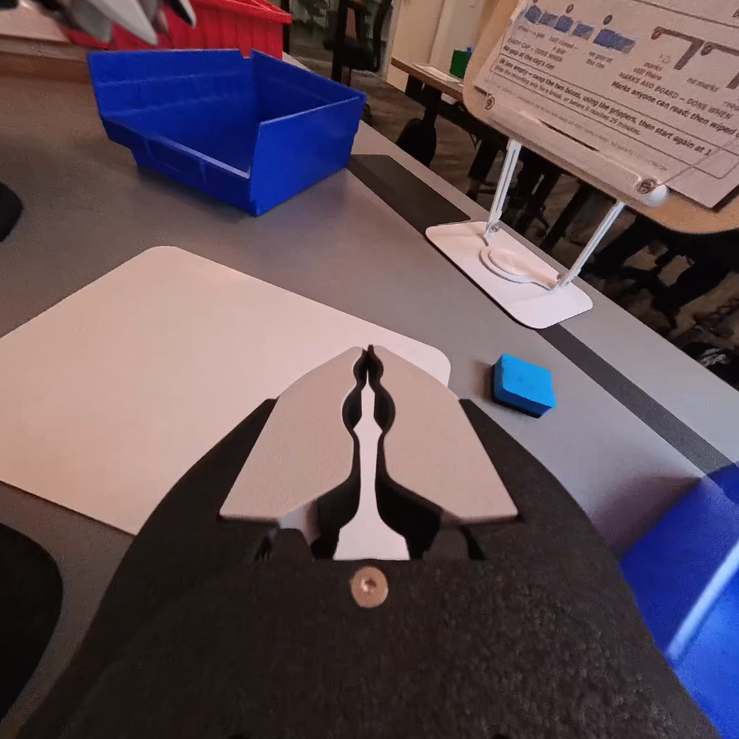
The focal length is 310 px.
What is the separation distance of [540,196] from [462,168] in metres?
1.685

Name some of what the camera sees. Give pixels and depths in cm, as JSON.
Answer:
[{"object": "blue eraser", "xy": [522, 384], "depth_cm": 28.1}, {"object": "red bin", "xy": [239, 24], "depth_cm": 63.2}, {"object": "printed sheet", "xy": [639, 80], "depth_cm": 26.9}, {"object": "blank whiteboard", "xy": [179, 360], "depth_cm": 24.1}]

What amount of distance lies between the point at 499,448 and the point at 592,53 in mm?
417

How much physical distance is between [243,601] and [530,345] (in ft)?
1.227

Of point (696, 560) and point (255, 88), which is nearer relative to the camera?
point (696, 560)

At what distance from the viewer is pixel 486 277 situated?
418mm

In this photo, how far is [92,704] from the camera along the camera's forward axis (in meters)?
0.039

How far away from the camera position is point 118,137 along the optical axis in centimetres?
37.1

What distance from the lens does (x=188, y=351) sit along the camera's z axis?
0.248 meters

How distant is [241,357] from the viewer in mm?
256

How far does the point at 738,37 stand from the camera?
0.230 meters

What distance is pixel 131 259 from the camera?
0.977 feet

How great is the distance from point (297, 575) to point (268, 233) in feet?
1.309

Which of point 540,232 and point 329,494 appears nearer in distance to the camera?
point 329,494

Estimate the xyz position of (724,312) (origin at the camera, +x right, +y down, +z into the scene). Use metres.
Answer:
(2.341, -0.374, 2.042)

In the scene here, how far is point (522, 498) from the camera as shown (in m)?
0.067

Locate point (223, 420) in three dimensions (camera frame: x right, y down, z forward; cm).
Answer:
(-10.4, 3.6, 22.0)

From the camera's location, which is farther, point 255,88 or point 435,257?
point 255,88
